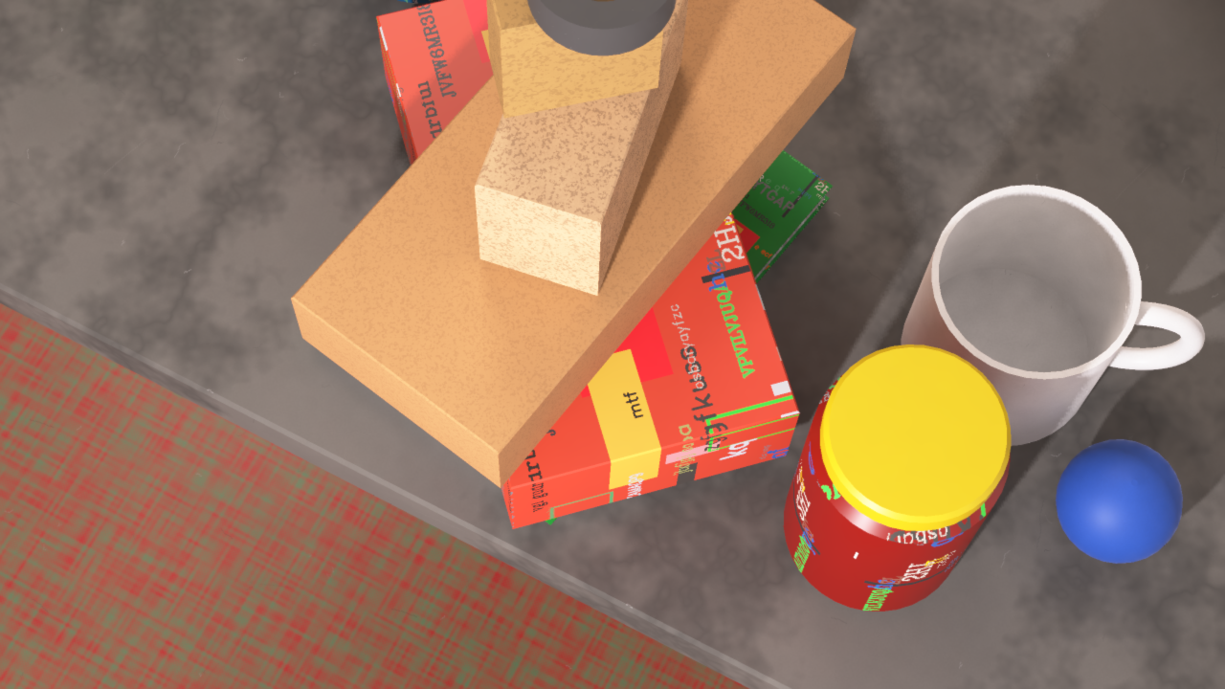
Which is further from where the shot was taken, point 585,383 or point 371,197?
point 371,197

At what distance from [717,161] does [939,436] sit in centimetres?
15.0

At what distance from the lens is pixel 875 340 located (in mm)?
1005

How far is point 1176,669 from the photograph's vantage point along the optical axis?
95.3 cm

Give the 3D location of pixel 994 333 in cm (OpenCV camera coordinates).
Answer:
(17.6, -0.5, 100.3)

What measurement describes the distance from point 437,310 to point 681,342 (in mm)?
111

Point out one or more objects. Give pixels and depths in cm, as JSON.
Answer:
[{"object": "box", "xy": [533, 333], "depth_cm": 87.4}, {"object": "mug", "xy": [1040, 303], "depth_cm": 100.9}]

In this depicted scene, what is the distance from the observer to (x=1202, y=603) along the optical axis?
0.964 m

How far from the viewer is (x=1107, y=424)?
0.993m

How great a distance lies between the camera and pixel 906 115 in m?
1.047

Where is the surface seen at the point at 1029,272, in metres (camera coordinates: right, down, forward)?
(0.193, -0.033, 1.011)

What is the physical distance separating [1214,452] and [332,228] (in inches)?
16.43

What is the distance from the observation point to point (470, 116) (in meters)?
0.908

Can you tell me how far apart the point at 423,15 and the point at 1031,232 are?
28.8 cm

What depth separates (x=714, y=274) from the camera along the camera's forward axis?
0.935m

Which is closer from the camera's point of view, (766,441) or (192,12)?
(766,441)

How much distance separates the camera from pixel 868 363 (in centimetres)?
85.8
